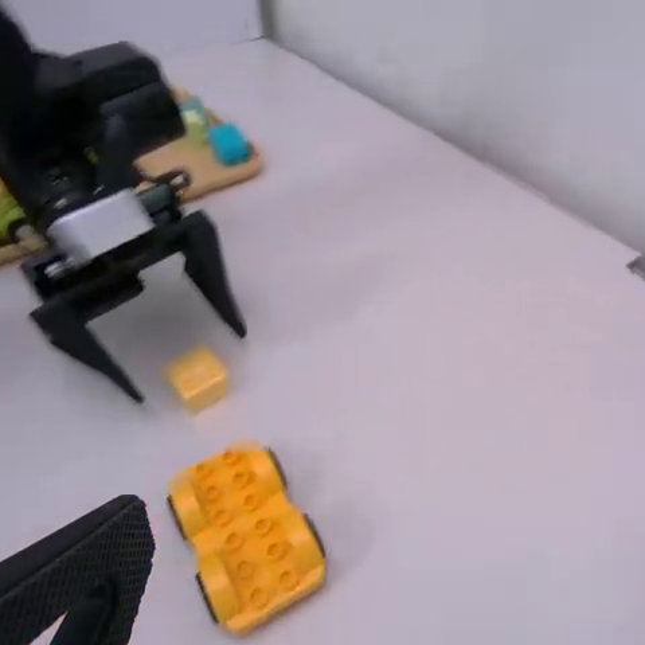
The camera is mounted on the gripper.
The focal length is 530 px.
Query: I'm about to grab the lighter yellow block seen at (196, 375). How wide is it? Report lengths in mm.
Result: 34 millimetres
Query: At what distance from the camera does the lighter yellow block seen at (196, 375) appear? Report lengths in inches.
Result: 13.8 inches
